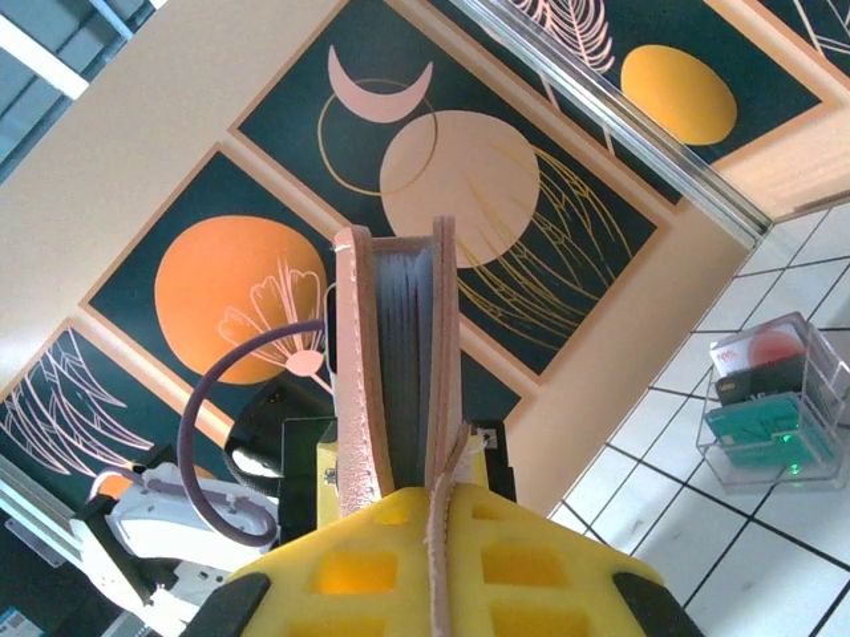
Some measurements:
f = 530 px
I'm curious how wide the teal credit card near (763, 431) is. 5.6 centimeters, roughly.
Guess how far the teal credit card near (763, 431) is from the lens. Around 42.2 centimeters.
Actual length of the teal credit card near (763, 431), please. It comes to about 8.5 centimeters.
